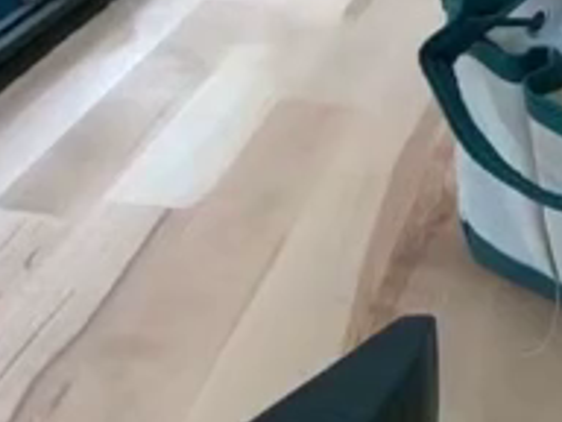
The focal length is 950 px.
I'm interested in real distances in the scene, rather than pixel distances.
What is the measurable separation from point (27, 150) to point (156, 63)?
95 mm

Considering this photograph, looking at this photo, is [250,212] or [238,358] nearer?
[238,358]

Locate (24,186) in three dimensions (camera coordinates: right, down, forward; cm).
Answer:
(-10.8, -1.1, 45.8)

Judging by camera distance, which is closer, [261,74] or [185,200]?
[185,200]

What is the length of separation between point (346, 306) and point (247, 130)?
0.14 meters

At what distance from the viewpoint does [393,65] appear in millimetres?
518

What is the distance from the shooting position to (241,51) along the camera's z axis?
0.55 metres

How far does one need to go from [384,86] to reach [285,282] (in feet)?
0.52

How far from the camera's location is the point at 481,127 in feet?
0.96

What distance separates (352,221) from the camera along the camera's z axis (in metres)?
0.41

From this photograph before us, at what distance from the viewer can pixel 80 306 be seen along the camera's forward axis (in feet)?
1.27

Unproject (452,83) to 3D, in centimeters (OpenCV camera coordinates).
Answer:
(5.0, -3.8, 27.9)

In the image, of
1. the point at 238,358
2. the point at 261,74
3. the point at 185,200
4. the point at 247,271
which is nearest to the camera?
the point at 238,358

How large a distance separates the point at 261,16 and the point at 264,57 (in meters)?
0.05

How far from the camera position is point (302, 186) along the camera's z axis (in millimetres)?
433

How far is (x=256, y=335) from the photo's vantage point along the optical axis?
0.36m

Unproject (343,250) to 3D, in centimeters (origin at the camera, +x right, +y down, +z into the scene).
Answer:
(2.6, 1.6, 39.4)

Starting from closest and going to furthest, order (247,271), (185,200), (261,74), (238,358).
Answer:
1. (238,358)
2. (247,271)
3. (185,200)
4. (261,74)

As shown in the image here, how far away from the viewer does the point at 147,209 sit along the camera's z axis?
434mm

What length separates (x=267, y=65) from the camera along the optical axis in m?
0.53

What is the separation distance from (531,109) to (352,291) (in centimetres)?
12.9

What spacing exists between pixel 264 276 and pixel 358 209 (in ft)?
0.18
